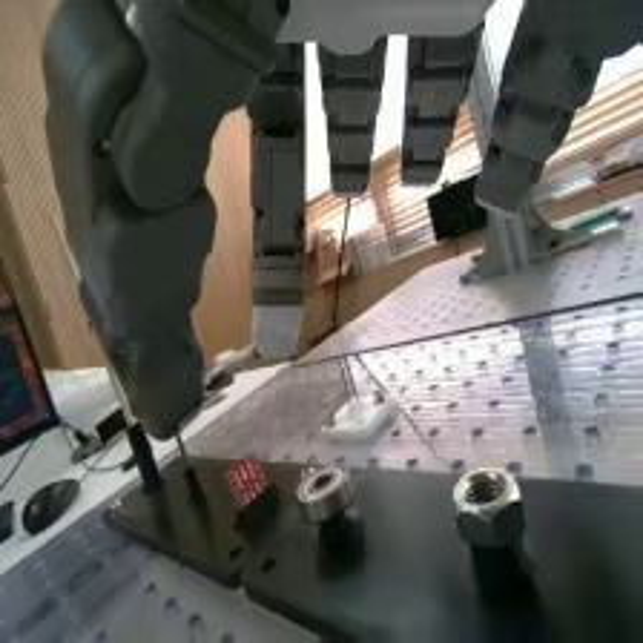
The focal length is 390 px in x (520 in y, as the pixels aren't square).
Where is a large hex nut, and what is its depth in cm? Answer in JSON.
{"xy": [486, 500], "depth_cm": 12.0}
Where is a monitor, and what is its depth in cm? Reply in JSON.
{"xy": [27, 409], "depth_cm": 81.9}
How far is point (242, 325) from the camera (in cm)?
317.5
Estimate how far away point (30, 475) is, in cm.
90.4
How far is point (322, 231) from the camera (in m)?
3.505
